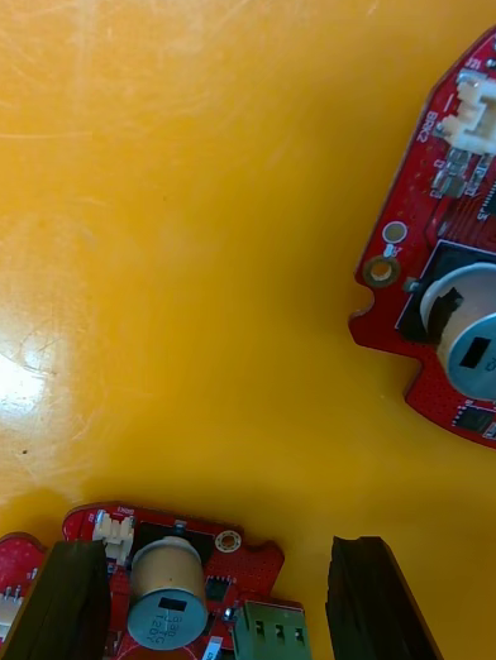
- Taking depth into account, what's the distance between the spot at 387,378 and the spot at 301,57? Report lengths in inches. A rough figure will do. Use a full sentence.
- The spot at 387,378 and the spot at 301,57 are 2 in apart.
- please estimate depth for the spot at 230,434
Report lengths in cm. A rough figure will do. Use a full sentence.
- Seen from the camera, the spot at 230,434 lies at a depth of 10 cm.
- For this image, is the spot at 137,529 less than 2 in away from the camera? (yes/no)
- no
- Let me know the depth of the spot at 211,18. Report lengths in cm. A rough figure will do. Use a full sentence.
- The camera is separated from the spot at 211,18 by 7 cm.
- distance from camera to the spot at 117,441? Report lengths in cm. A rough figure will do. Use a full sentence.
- Relative to the camera, the spot at 117,441 sits at a depth of 10 cm.
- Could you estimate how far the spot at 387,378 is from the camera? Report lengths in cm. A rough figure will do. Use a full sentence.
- The depth of the spot at 387,378 is 10 cm.
